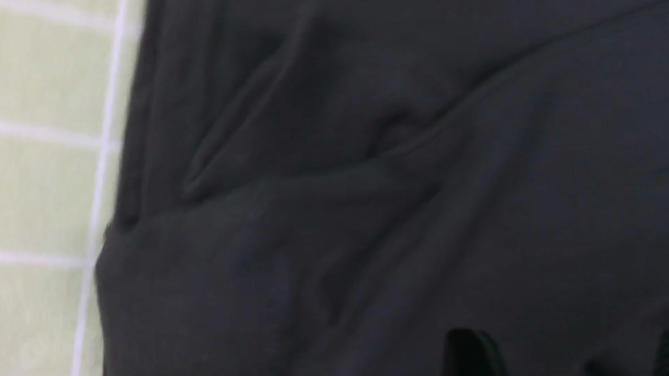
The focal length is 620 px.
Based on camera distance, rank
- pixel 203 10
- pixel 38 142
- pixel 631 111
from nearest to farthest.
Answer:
1. pixel 38 142
2. pixel 203 10
3. pixel 631 111

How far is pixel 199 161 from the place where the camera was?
0.23 meters

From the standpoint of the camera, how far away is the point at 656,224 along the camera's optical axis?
28.9 cm

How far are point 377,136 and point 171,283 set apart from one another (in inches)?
3.88

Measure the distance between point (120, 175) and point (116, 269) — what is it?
0.03 meters

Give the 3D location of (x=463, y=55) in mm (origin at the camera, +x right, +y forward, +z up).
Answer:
(57, 278, 58)

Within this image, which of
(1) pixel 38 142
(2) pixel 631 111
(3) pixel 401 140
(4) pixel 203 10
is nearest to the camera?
(1) pixel 38 142

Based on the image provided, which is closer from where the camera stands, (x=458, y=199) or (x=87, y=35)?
(x=87, y=35)

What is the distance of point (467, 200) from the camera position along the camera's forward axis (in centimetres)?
26.3

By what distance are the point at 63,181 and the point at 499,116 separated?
17.9 centimetres

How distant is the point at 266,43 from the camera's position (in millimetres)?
242

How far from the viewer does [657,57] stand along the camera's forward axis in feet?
0.97

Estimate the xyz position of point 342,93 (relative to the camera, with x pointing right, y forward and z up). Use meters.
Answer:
(0.003, 0.251, 0.038)

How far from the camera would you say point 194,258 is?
0.22 m

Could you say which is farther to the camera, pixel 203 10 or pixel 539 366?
pixel 539 366

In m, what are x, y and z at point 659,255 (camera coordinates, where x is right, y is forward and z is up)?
(0.150, 0.288, -0.031)

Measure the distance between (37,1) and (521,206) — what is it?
0.20 m

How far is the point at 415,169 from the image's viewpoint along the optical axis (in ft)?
0.84

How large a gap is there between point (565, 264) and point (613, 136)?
63 millimetres

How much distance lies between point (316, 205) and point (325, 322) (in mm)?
46

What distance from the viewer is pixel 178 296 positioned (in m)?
0.22

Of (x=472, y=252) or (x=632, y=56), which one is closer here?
(x=472, y=252)

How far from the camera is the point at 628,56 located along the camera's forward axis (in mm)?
295
